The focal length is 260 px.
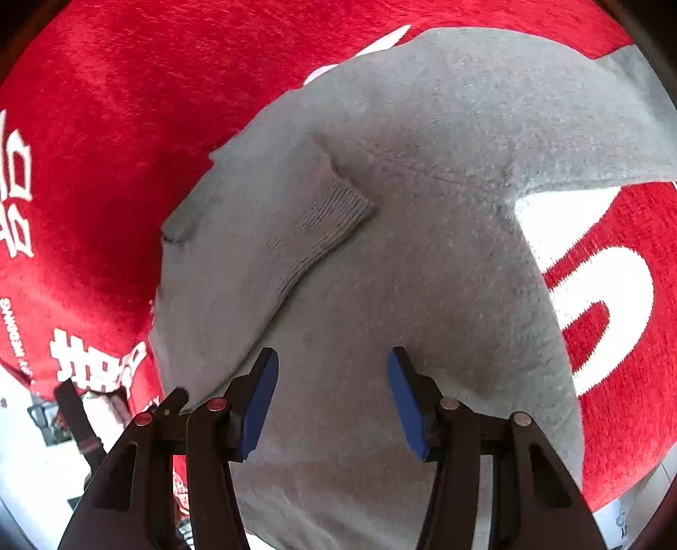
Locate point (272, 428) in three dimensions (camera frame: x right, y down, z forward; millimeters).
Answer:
(-45, 102, 166)

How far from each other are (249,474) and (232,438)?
0.161m

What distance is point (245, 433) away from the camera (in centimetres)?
7.0

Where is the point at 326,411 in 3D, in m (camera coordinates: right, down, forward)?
(-0.005, 0.075, 0.147)

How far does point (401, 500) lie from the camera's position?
10.8 cm

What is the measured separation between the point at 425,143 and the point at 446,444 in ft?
0.538

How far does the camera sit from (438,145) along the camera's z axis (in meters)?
0.139

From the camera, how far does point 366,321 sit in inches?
5.77

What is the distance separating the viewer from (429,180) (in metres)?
0.139

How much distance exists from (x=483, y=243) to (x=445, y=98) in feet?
0.381

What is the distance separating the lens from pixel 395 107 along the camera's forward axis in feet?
0.521

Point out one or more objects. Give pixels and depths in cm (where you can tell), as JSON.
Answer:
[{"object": "grey sweater", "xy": [423, 296], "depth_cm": 13.1}, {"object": "red cloth", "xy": [106, 127]}]

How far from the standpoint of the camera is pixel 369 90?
17.2 cm

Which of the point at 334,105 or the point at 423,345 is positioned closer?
the point at 423,345

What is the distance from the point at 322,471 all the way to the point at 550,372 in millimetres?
147

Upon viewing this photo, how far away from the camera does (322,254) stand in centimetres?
16.6

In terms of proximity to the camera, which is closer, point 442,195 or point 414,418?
point 414,418

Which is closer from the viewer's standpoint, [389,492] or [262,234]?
[389,492]
